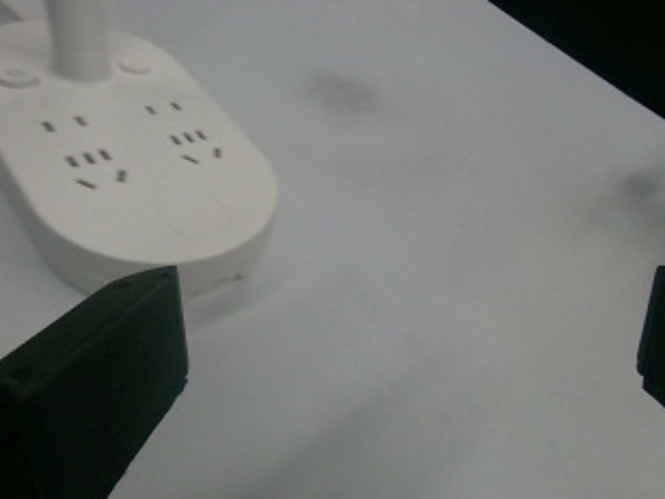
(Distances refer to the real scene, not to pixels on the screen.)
Distance (point 253,212, point 586,318): 8 inches.
measured distance point 603,290 to point 281,124: 9 inches.
point 281,124 camera range: 12 inches.
direct distance point 197,413–point 80,223: 3 inches.
farther from lens, point 290,448 or point 586,318: Point 586,318.
distance camera to point 253,212: 8 inches.
relative depth point 603,290 wrt point 80,223: 4 inches.
point 197,413 z-depth: 7 inches.
